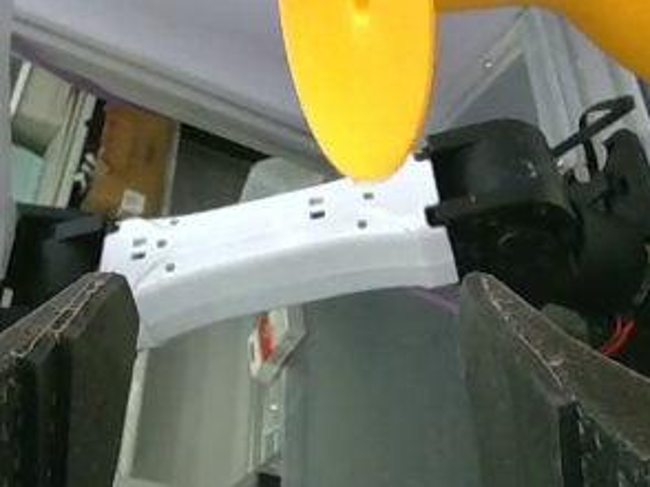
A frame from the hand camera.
Prompt: Where along the depth axis is the spot at [326, 257], counting from the camera?
Response: 18.6 inches.

Prompt: I want to know how far the spot at [434, 463] is from the camera.
Response: 25.8 inches.

Prompt: From this vantage point, how far off is the spot at [567, 222]?
Response: 18.1 inches.

Prompt: Which of these two is further from the camera: the spot at [204, 138], the spot at [553, 191]?
Response: The spot at [204, 138].

